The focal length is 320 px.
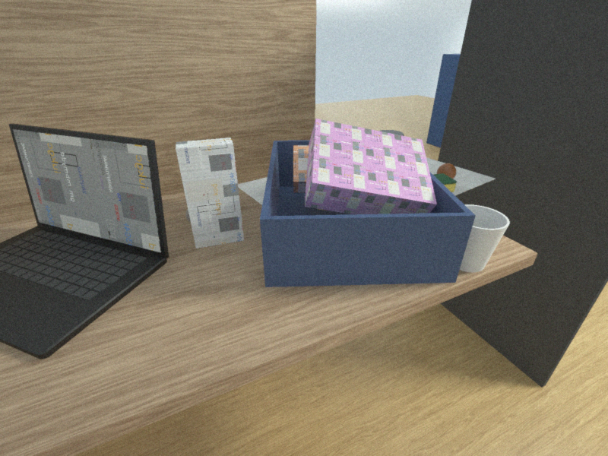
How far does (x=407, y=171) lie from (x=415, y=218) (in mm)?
140

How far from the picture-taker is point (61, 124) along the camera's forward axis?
3.002 ft

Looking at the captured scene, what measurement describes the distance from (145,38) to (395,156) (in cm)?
80.1

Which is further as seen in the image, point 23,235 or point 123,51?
point 123,51

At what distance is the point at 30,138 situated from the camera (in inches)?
22.52

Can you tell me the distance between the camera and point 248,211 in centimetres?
72.9

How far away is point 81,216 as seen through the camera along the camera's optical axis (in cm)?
59.5

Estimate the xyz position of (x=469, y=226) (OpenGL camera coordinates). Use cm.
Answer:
(23.5, 0.3, -46.1)

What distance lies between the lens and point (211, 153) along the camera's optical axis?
0.526 metres

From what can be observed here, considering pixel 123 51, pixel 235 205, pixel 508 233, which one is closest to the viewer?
pixel 235 205

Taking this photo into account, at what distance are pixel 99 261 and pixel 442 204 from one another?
22.77 inches

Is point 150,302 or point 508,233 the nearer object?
point 150,302

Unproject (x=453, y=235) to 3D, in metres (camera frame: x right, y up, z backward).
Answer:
(0.215, -0.012, -0.469)

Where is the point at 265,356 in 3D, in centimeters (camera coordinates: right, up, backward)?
(-4.7, -15.6, -39.7)

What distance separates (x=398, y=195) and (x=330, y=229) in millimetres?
144

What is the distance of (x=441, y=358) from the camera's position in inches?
43.91

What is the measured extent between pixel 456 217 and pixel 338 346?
0.834 meters

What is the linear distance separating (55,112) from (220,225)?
690 millimetres

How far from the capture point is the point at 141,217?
1.776 feet

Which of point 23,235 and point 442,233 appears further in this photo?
point 23,235

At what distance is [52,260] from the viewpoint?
21.58 inches

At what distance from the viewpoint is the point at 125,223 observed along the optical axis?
56.1cm

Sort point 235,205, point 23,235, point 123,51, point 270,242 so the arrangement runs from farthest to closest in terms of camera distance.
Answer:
point 123,51
point 23,235
point 235,205
point 270,242
